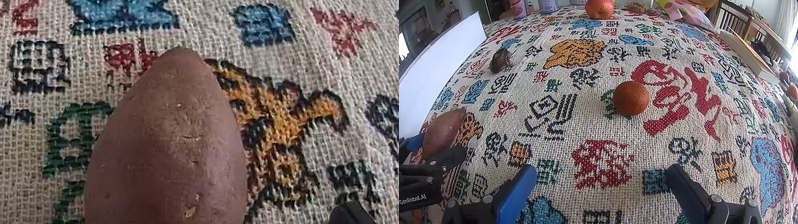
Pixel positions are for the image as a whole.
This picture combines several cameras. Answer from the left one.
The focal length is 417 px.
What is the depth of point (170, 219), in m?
0.083
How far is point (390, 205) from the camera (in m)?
0.116
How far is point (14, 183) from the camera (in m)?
0.119
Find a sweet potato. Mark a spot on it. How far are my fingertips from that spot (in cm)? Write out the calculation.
Where the fingertips would meet: pixel (153, 193), depth: about 13.1 cm
Sweet potato: pixel (166, 198), depth: about 8.5 cm
Ahead = object depth - fingertip depth = 8.5 - 13.1 = -4.6 cm
Right of the fingertips: about 0.3 cm
Down from the fingertips: about -1.1 cm
Distance = sqrt(ahead^2 + right^2 + down^2) = sqrt((-4.6)^2 + 0.3^2 + (-1.1)^2) = 4.7 cm
